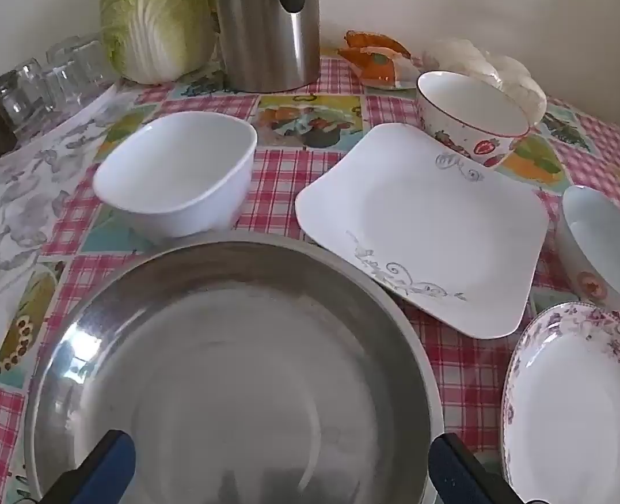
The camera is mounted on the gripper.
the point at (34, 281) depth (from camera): 24 cm
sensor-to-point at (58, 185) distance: 32 cm
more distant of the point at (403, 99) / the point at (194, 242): the point at (403, 99)
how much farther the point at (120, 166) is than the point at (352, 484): 8 cm
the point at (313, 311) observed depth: 22 cm
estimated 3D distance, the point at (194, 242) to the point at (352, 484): 17 cm
